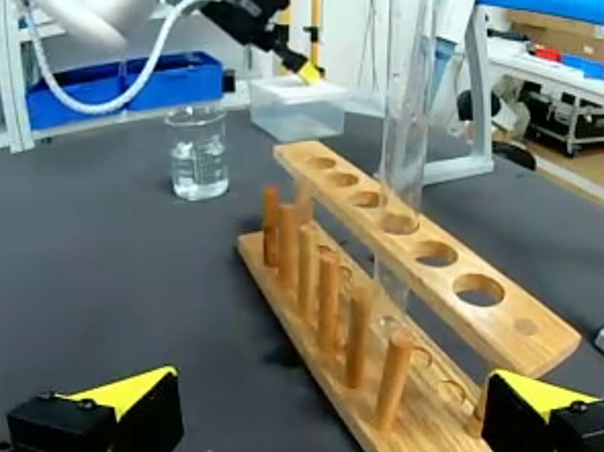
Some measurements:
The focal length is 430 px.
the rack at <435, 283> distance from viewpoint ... 171 millimetres
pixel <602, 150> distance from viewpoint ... 3026 millimetres
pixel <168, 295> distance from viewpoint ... 300 millimetres
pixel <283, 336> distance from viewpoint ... 264 millimetres
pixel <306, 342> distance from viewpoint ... 241 millimetres
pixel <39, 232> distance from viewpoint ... 379 millimetres
